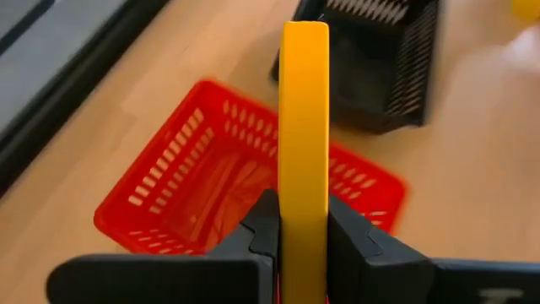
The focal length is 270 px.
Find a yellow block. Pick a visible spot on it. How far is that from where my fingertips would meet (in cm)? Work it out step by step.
Where the fingertips would meet: at (297, 202), depth ≈ 11.0 cm
Yellow block: at (305, 55), depth ≈ 8.0 cm
Ahead = object depth − fingertip depth = 8.0 − 11.0 = -3.0 cm
Right of the fingertips ≈ -0.1 cm
Down from the fingertips ≈ -4.8 cm
Total distance = √(ahead² + right² + down²) = √((-3.0)² + (-0.1)² + (-4.8)²) = 5.7 cm
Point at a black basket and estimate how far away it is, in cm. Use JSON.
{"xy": [383, 29], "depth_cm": 27.8}
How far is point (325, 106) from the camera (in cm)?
7.9
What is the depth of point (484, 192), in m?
0.229
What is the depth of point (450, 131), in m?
0.248
